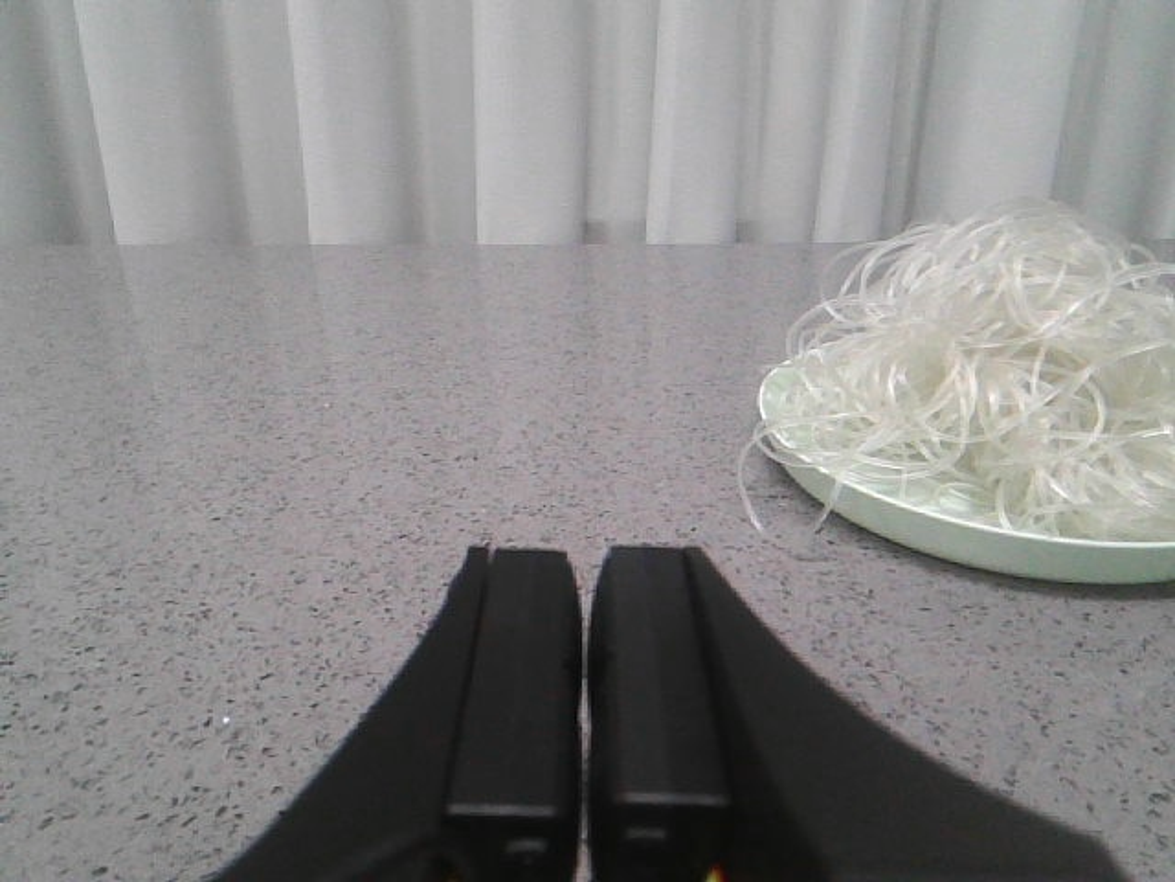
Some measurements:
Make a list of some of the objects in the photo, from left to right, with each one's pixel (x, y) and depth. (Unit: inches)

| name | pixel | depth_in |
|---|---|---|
| light green plate | [918, 522] | 11.0 |
| white noodle pile | [1018, 359] | 11.7 |

